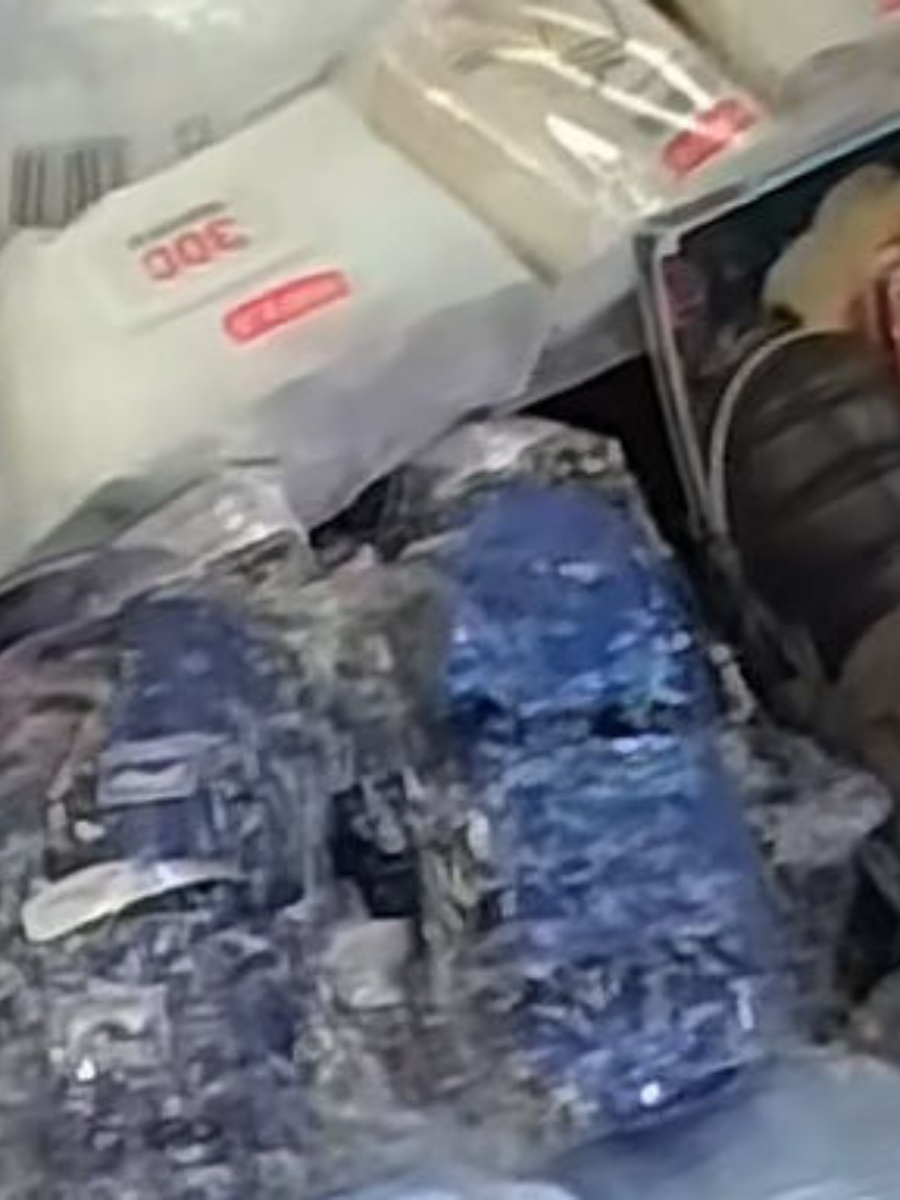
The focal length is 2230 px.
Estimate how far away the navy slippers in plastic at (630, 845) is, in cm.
94.3
